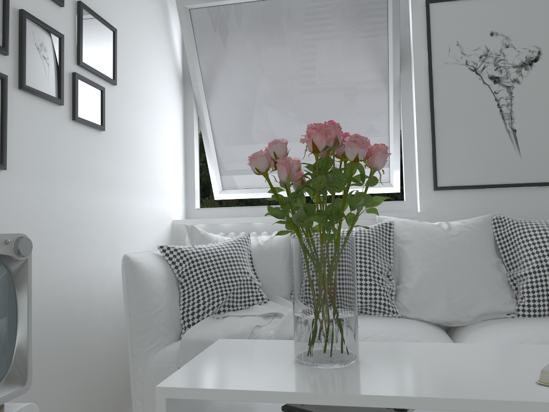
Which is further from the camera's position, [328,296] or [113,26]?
[113,26]

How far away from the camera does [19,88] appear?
63.1 inches

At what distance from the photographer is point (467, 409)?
90 cm

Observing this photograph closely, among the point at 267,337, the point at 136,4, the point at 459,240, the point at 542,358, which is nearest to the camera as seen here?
the point at 542,358

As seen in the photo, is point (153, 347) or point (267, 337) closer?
point (267, 337)

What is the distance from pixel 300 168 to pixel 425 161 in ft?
4.98

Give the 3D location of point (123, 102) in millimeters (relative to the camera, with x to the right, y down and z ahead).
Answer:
(-732, -501, 2298)

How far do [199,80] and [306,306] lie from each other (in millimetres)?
2240

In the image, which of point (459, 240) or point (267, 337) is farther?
point (459, 240)

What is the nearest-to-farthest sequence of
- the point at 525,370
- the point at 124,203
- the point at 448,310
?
the point at 525,370 < the point at 448,310 < the point at 124,203

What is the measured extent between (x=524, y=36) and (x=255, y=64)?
1520 mm

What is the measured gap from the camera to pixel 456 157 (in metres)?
2.60

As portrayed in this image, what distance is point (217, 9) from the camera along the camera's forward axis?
2845mm

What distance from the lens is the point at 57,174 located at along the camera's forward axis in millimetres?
1790

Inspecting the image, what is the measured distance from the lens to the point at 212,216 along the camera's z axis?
9.86 feet

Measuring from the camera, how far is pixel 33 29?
1672mm

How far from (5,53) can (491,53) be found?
7.65 ft

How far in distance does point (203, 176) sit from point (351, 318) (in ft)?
21.4

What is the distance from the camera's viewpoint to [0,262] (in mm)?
1013

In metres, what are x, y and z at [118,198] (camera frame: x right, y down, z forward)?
(-0.73, -0.04, 2.22)

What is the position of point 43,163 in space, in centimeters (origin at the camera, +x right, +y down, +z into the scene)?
(-83, -15, 171)

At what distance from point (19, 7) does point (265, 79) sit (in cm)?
160

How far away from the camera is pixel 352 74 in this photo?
2899 millimetres
